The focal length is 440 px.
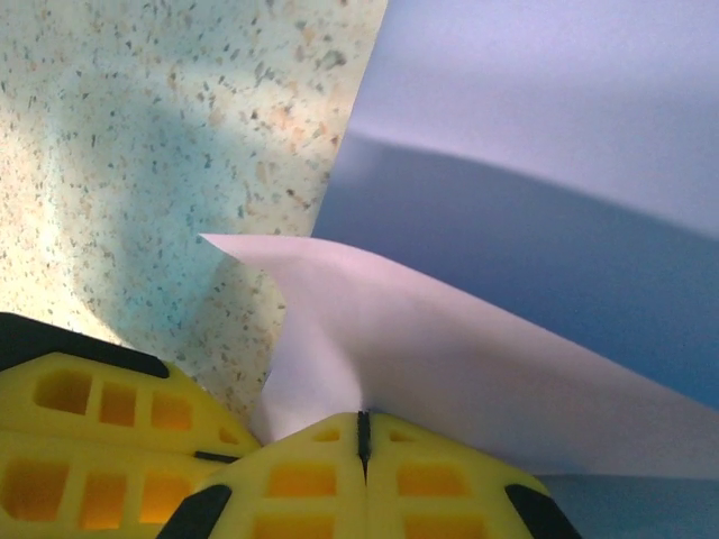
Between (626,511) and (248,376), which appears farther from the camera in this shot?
(248,376)

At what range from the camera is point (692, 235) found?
2.32 inches

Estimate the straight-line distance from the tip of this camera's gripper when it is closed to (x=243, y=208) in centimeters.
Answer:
6.1

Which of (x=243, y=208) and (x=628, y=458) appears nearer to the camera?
(x=628, y=458)

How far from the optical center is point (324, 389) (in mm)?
100

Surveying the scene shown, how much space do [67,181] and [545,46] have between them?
0.162 m

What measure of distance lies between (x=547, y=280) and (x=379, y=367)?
1.47 inches

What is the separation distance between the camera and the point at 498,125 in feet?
0.234

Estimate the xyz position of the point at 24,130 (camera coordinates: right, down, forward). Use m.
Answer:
(-0.133, -0.056, 0.171)

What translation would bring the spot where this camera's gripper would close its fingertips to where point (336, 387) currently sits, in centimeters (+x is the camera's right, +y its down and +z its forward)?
(-0.7, -0.9, 0.5)

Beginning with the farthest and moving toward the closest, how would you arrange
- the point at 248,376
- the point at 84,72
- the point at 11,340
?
1. the point at 84,72
2. the point at 248,376
3. the point at 11,340

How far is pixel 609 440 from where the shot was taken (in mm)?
66

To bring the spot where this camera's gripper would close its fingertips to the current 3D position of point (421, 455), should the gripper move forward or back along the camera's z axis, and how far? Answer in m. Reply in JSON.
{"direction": "back", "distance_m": 0.022}

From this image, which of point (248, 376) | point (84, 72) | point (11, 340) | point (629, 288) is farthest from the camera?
point (84, 72)

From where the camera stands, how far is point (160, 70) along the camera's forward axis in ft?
0.387

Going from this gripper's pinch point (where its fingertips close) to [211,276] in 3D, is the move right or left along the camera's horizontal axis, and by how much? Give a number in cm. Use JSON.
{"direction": "left", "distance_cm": 4.2}

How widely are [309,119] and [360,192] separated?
2.0 cm

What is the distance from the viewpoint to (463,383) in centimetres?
7.9

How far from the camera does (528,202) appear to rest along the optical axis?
7.0 centimetres

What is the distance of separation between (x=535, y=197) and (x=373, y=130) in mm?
33

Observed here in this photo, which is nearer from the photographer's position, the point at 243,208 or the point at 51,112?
the point at 243,208

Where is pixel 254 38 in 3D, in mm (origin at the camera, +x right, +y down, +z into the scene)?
(-24, -53, 98)

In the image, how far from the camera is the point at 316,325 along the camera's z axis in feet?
0.322

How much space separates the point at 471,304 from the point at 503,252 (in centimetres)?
1.1

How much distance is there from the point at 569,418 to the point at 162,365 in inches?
3.63

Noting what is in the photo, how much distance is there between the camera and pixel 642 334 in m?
0.064

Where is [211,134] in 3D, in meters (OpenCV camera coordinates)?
(-0.038, -0.035, 0.110)
